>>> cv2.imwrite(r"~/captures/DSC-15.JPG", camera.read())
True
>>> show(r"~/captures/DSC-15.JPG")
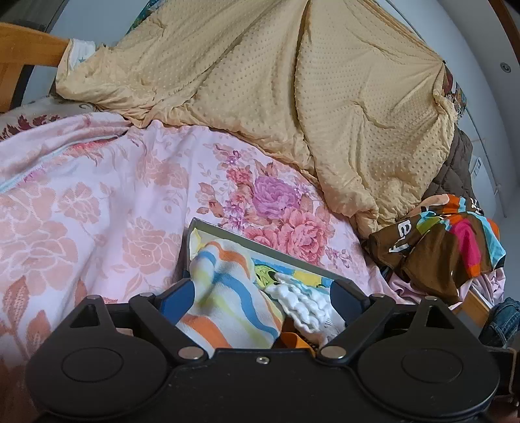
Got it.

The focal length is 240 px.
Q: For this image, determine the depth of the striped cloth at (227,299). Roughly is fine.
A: 0.16 metres
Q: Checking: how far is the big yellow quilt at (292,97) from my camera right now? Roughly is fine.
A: 0.70 metres
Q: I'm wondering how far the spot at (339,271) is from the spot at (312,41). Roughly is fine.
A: 0.80 metres
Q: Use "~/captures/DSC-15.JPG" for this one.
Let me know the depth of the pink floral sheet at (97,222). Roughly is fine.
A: 0.14 metres
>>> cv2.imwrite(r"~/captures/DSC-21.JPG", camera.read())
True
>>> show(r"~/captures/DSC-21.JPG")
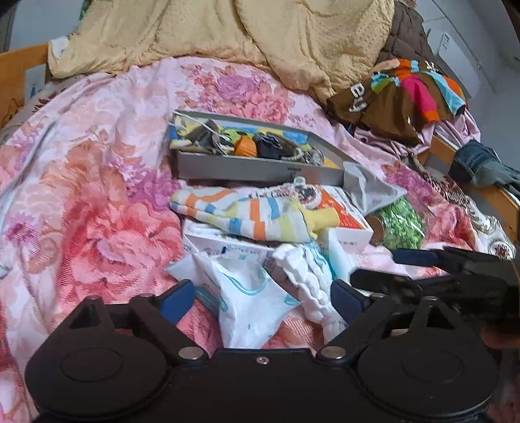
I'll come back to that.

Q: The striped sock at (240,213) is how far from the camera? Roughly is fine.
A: 0.22 metres
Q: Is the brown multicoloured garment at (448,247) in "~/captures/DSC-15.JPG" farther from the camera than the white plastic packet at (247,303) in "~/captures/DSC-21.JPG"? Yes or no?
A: Yes
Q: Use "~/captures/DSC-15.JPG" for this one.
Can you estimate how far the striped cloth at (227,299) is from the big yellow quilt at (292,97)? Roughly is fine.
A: 0.72 metres
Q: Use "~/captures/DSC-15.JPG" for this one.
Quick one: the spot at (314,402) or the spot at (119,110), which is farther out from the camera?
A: The spot at (119,110)
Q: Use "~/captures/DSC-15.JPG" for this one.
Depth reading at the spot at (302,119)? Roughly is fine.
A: 0.68 metres
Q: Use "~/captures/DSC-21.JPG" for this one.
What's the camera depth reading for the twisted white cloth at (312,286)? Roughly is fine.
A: 0.19 metres
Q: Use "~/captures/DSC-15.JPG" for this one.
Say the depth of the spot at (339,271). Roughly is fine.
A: 0.55 metres
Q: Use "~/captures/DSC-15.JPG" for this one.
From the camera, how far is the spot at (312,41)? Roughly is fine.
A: 0.70 metres
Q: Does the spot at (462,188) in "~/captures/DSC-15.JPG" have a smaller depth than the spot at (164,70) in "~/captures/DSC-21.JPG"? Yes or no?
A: No
